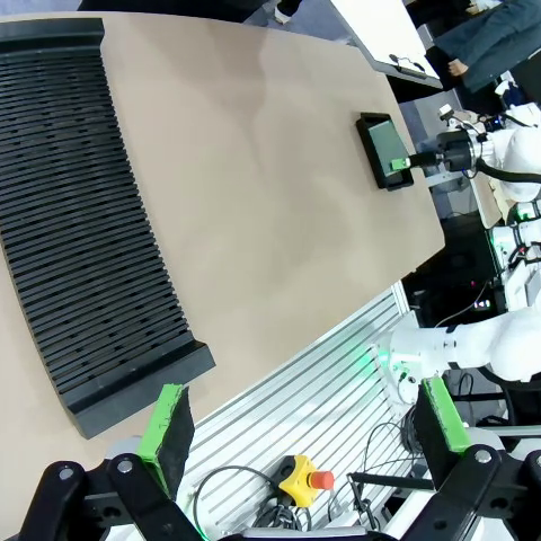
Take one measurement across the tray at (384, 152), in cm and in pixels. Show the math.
Actual size ≈ 19.3 cm
Edge pixels: (371, 112), (399, 189)
Size in pixels = √((399 − 371)² + (189 − 112)²) = 82 px
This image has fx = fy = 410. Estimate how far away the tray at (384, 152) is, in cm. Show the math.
Distance from the camera = focal length × actual size ÷ size in pixels = 410 × 19.3 ÷ 82 = 96.5 cm
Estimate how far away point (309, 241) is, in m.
0.701
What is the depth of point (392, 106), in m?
1.041
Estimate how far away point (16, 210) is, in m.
0.349
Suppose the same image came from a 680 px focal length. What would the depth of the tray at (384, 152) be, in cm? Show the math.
Distance from the camera = focal length × actual size ÷ size in pixels = 680 × 19.3 ÷ 82 = 160.0 cm
